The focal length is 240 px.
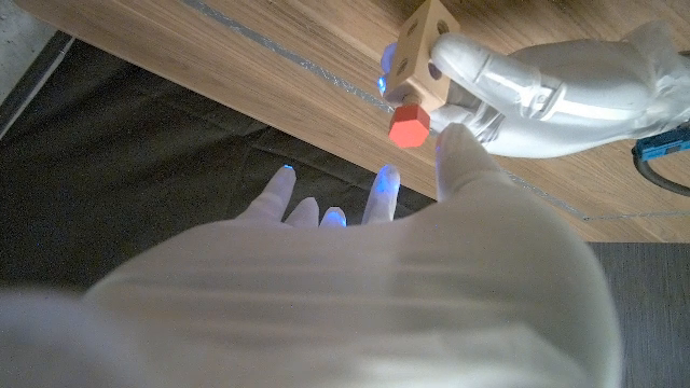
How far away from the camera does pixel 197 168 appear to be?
1.743 feet

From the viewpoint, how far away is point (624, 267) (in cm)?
152.5

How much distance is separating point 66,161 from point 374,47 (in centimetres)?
59.3

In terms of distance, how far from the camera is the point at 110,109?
0.48m

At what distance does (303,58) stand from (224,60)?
15.6 cm

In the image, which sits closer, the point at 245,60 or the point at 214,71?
the point at 245,60

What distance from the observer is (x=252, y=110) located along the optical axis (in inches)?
21.55

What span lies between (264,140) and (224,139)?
8.8 centimetres

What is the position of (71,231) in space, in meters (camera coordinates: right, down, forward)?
(-0.514, 0.050, 0.443)

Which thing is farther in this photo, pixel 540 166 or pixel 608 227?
pixel 608 227

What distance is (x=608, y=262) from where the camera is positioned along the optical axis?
1.57 m

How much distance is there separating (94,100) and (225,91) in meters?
0.25

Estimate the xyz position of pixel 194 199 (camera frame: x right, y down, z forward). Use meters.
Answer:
(-0.338, -0.004, 0.522)

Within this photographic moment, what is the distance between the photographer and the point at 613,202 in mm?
516

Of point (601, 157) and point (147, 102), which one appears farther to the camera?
point (147, 102)

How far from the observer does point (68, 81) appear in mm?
464

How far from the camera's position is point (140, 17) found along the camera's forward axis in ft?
1.21
